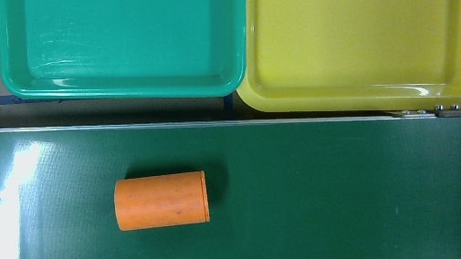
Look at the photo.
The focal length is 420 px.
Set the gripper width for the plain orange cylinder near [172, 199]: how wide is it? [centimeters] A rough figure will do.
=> 4
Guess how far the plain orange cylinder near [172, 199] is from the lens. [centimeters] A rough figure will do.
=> 38
